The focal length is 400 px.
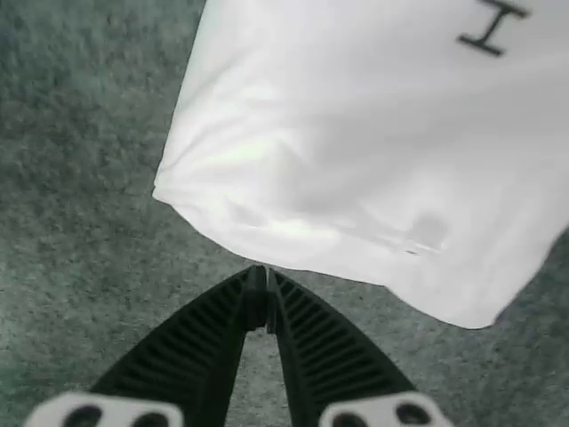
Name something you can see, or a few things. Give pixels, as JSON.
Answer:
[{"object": "white shirt", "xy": [356, 151]}]

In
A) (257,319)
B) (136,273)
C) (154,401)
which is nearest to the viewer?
(154,401)

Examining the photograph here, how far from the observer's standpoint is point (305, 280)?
209mm

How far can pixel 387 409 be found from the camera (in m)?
0.072

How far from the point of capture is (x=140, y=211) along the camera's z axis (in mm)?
194

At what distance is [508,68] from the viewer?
159 millimetres

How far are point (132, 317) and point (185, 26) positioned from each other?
0.151 meters

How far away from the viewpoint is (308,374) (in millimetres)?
87

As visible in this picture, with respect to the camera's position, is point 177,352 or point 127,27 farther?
point 127,27

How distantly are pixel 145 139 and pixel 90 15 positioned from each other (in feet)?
0.170

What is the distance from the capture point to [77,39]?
0.164 m

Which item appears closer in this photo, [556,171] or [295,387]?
[295,387]

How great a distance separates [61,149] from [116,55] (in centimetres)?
5.1

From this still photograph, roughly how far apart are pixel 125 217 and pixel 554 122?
0.194m

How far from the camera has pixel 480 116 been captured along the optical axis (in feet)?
0.547

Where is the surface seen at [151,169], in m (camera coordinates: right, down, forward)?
(-0.060, -0.019, 0.185)

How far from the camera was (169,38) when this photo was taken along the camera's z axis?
163mm

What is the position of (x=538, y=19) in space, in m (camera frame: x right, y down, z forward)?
(0.096, -0.072, 0.151)
